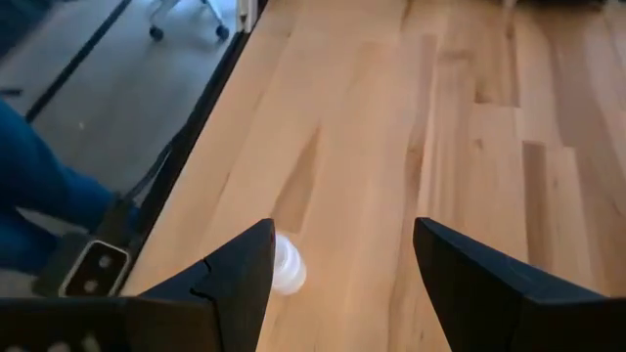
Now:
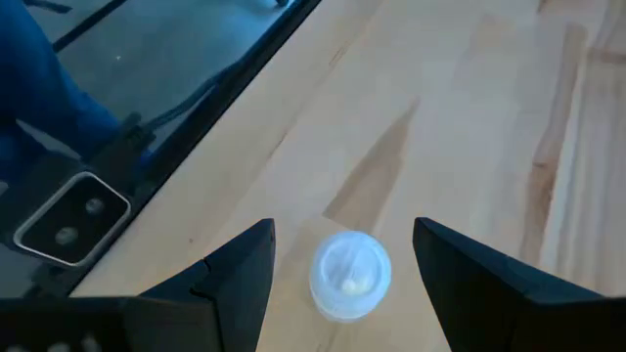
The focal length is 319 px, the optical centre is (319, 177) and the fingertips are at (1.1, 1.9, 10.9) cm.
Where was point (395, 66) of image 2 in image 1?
[302, 99]
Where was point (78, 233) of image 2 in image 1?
[97, 282]
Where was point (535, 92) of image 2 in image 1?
[403, 96]
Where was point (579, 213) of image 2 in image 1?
[441, 179]
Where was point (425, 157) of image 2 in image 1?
[332, 166]
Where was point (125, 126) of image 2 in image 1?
[111, 200]
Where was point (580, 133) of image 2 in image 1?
[437, 122]
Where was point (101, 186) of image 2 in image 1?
[105, 247]
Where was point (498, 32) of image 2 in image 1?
[373, 56]
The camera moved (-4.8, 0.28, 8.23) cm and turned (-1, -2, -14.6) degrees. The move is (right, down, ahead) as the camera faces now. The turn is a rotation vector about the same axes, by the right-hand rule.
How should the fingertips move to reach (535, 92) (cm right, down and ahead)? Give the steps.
Match in image 1: (403, 96)
Lens distortion: small
Without the rotation = (403, 96) rotated by (1, 2, 14.6) degrees = (434, 115)
Parallax in x = 434 - 535 = -101 px
Pixels from centre = 434 - 319 = 115 px
Depth = (focal length × move right - pixels from centre × move ahead) / parallax = (319 × (-4.8) - 115 × 8.23) / (-101) = (-1531.2 - 946.45) / (-101) = -2477.65 / (-101) = 24.5 cm
Right of the camera ≈ 16.8 cm
Down from the camera ≈ -6.6 cm
From the fingertips = (right, down, depth) - fingertips = (16.8, -6.6, 24.5) - (1.1, 1.9, 10.9) = (15.7, -8.5, 13.6) cm
Between the fingers? no
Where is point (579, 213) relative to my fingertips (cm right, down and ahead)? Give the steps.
Match in image 1: (441, 179)
Lens distortion: small
Without the rotation = (441, 179) rotated by (1, 2, 14.6) degrees = (450, 206)
Parallax in x = 450 - 579 = -129 px
Pixels from centre = 450 - 319 = 131 px
Depth = (focal length × move right - pixels from centre × move ahead) / parallax = (319 × (-4.8) - 131 × 8.23) / (-129) = (-1531.2 - 1078.13) / (-129) = -2609.33 / (-129) = 20.2 cm
Right of the camera ≈ 16.7 cm
Down from the camera ≈ 2.3 cm
From the fingertips = (right, down, depth) - fingertips = (16.7, 2.3, 20.2) - (1.1, 1.9, 10.9) = (15.6, 0.4, 9.3) cm
Between the fingers? no
